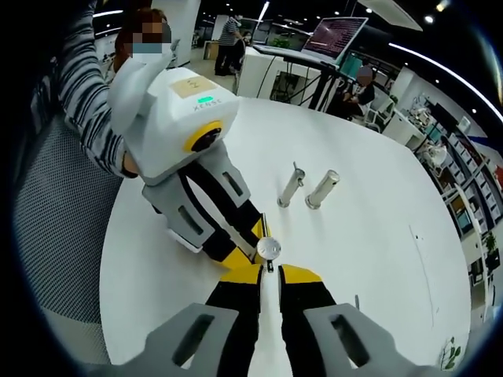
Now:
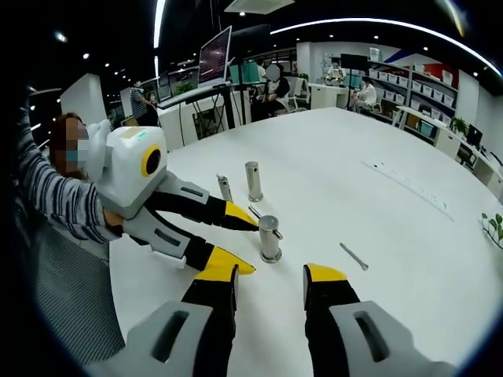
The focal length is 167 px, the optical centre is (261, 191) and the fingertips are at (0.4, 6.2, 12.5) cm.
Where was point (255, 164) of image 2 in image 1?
[336, 177]
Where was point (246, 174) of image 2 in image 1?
[321, 180]
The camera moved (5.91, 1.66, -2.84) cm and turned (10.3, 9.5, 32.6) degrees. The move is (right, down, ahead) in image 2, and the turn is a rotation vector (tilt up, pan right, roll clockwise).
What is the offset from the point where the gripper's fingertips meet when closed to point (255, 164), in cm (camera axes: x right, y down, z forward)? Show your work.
In image 1: (336, 177)
Lens distortion: too large to triangulate
Depth by eye: about 24.3 cm
Right of the camera = (x - centre x) * depth / focal length = (255 - 261) * 24.3 / 167 = -0.9 cm
Down from the camera = (y - centre y) * depth / focal length = (164 - 191) * 24.3 / 167 = -3.9 cm
Offset = (right, down, depth) - fingertips = (-0.9, -3.9, 24.3) - (0.4, 6.2, 12.5) = (-1.3, -10.1, 11.8) cm
Would the fingertips close on that exact spot? no
